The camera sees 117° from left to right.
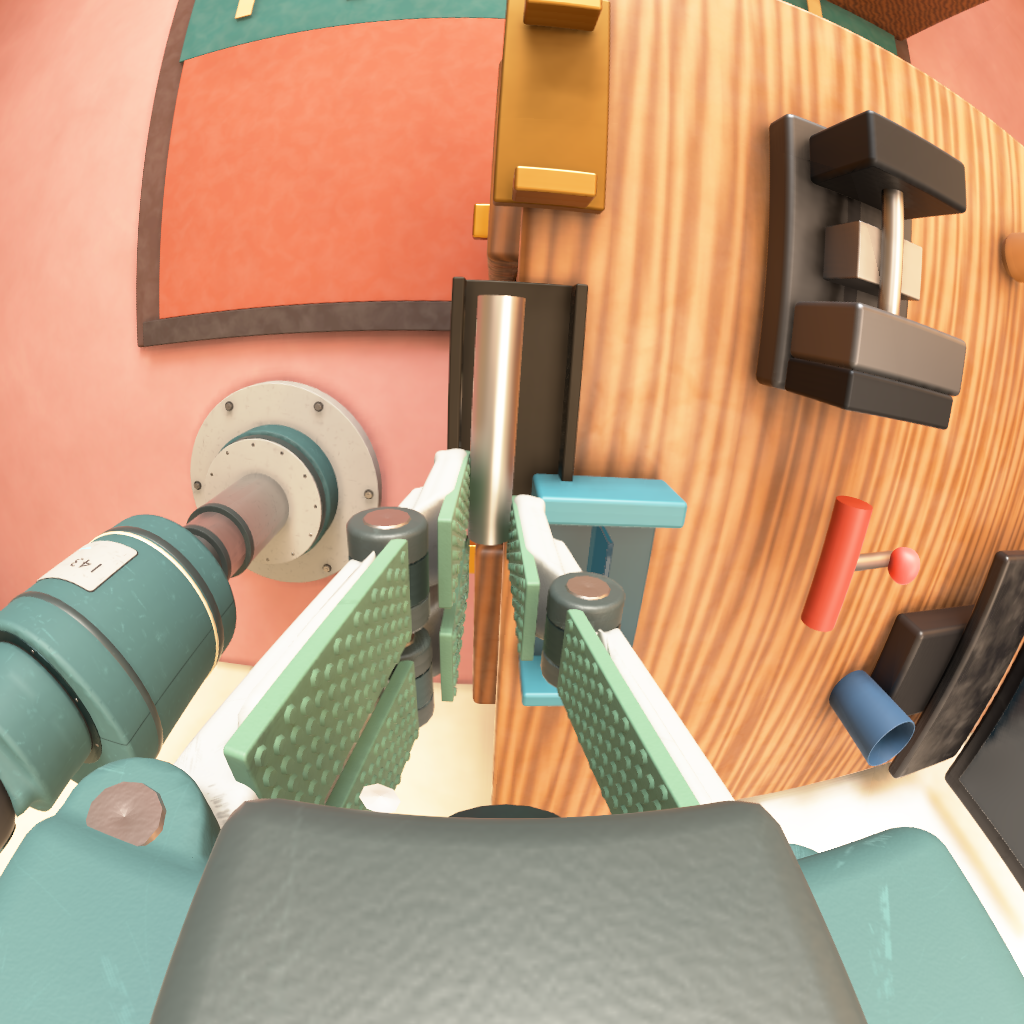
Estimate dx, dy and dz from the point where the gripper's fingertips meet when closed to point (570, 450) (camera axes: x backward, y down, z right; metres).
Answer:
(-0.226, -0.063, 0.056)

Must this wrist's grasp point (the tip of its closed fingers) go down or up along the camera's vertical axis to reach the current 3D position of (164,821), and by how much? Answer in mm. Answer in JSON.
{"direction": "down", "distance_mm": 19}

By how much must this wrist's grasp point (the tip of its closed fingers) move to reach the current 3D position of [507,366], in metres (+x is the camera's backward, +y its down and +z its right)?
(0.014, -0.062, 0.007)

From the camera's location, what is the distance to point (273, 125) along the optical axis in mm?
878

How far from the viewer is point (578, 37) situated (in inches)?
11.13

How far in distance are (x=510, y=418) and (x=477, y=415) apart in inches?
0.44

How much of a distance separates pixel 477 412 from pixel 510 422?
1.2 cm

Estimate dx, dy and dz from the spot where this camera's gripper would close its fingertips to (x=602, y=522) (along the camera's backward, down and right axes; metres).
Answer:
(-0.206, -0.005, 0.078)

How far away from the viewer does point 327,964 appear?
0.01 meters

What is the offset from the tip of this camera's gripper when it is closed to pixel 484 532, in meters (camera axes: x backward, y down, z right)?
(-0.006, -0.006, -0.002)

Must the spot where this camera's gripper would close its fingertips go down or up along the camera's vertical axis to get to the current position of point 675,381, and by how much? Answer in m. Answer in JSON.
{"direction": "up", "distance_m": 0.129}

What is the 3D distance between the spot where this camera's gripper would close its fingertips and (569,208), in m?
0.31

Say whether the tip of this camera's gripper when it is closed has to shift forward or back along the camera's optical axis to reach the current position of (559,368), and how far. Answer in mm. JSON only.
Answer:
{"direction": "forward", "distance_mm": 224}

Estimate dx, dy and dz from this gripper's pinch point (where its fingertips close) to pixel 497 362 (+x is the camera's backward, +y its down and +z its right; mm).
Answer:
(16, -63, 3)

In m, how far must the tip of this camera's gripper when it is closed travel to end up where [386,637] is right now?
0.08

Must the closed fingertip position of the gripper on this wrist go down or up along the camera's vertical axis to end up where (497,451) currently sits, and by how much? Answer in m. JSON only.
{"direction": "up", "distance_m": 0.034}

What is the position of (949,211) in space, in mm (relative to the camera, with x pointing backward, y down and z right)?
(-248, -250, 364)

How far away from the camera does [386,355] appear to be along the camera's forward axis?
1153 mm

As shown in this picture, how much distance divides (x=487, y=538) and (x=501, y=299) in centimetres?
8.4

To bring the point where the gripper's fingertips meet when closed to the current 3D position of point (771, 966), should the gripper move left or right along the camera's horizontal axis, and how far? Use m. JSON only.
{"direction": "right", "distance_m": 0.019}
